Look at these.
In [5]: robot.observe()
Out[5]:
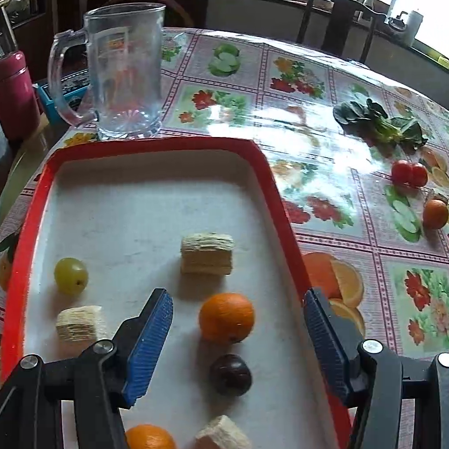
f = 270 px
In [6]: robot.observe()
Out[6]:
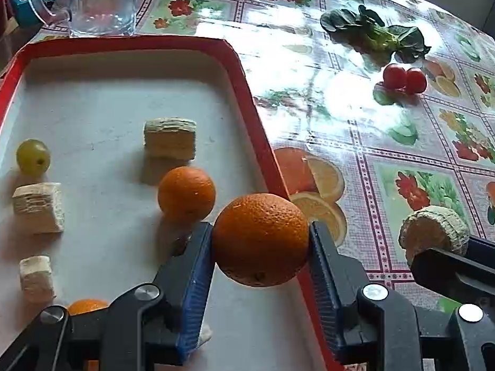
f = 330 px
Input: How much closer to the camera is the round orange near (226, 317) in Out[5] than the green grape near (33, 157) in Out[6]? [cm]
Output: 2.7 cm.
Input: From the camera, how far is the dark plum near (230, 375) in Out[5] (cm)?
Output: 13.7 cm.
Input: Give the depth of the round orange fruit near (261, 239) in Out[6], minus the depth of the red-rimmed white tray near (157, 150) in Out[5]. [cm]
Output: -14.6 cm.
